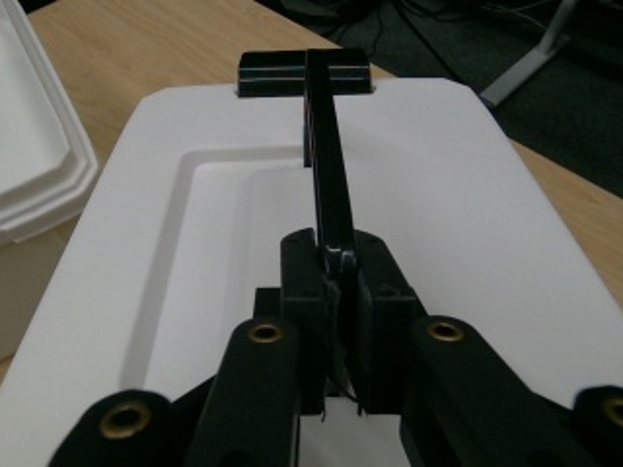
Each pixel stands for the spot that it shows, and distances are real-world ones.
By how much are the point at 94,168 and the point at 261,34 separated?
1.145ft

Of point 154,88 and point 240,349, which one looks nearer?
point 240,349

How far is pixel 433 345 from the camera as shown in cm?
6.8

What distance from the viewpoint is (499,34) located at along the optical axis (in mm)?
1525

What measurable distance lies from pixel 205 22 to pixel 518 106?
1104 millimetres

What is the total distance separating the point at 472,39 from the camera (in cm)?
150.5

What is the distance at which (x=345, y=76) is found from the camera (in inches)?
7.58

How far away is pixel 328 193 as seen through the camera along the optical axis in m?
0.097

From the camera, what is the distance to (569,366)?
118 millimetres

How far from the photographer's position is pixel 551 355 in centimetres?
12.2

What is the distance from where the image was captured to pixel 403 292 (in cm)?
7.7

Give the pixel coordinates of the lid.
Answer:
(466,242)

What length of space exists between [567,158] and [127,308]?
132.8cm

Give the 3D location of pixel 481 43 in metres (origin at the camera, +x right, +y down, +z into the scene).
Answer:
(0.590, -0.660, 1.492)

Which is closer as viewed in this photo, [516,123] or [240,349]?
[240,349]

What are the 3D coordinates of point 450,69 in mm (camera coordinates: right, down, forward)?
(459, -545, 1418)

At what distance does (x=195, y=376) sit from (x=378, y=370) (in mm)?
70

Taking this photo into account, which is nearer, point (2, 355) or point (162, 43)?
point (2, 355)
